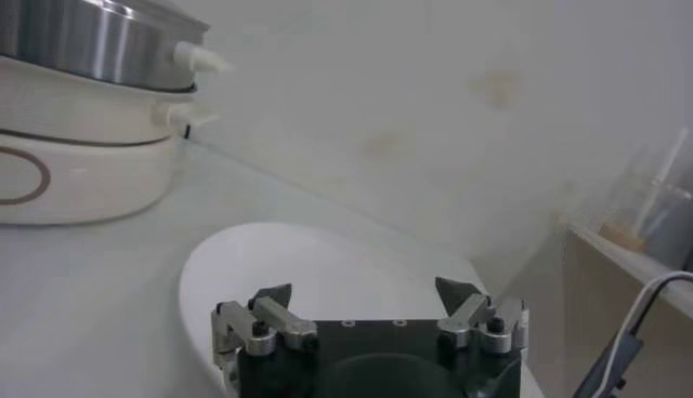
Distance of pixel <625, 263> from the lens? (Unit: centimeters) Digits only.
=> 53.2
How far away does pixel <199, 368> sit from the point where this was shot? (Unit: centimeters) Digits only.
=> 26.6
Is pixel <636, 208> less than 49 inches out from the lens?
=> Yes.
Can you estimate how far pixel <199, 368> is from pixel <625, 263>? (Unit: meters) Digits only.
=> 0.592
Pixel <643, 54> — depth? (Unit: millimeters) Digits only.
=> 605
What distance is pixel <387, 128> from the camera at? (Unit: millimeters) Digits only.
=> 675
